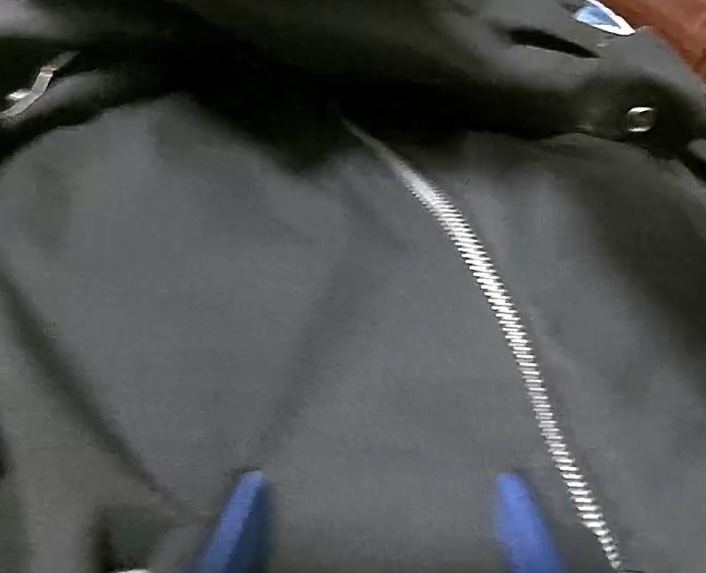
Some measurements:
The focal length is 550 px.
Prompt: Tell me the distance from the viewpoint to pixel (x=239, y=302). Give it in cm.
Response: About 14.4 cm

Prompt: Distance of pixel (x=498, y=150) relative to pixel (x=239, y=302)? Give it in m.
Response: About 0.129 m

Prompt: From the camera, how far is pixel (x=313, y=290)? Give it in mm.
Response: About 152 mm

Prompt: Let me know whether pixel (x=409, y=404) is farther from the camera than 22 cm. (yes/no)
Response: No

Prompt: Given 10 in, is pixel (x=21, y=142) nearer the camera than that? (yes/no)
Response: Yes

